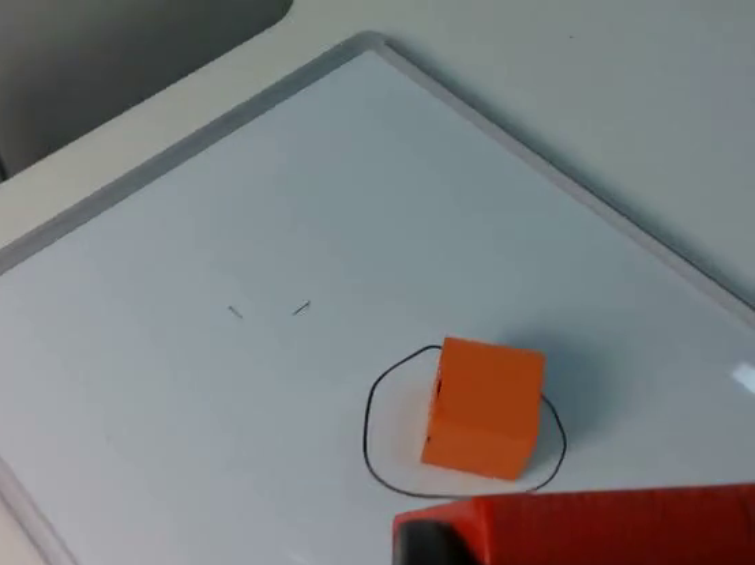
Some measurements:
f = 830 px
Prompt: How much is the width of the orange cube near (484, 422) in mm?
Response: 51 millimetres

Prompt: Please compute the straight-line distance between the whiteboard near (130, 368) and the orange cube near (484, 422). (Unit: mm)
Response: 205 millimetres

